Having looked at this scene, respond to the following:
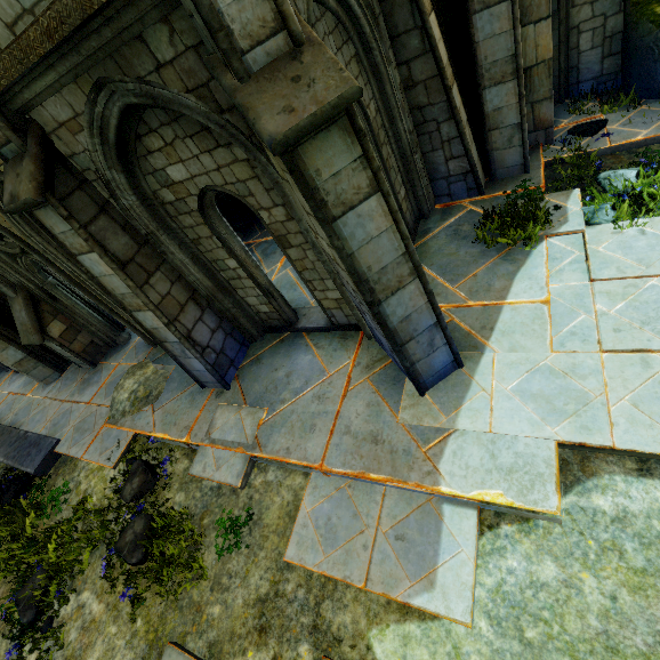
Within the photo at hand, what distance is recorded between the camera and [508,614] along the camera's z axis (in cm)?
343

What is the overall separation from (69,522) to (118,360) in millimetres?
3833

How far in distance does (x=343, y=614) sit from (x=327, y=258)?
401 centimetres

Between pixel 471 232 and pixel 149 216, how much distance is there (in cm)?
526

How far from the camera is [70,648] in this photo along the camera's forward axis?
540 cm

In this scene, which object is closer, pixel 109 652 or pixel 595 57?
pixel 109 652

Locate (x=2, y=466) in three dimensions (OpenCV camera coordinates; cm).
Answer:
(-753, 312, 880)

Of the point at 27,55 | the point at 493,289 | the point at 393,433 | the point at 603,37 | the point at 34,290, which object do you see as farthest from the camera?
the point at 34,290

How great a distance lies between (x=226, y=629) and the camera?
175 inches

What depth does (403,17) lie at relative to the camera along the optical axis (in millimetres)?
5140

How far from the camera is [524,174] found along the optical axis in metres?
6.80

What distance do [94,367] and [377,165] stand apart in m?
9.18

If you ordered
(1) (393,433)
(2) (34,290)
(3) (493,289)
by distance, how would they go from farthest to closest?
(2) (34,290) → (3) (493,289) → (1) (393,433)

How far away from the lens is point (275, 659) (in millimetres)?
4051

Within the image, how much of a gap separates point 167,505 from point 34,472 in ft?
12.3

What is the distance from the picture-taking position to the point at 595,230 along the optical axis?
5.30m

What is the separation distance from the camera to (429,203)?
7206 mm

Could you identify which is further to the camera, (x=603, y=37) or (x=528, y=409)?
(x=603, y=37)

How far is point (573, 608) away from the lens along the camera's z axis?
10.7 ft

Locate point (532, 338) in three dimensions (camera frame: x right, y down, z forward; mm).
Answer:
(2659, 103, 4712)

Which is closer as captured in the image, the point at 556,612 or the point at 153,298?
the point at 556,612

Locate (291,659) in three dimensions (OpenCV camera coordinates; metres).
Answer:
(-0.39, 3.44, 3.99)

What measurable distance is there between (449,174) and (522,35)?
2.42 metres
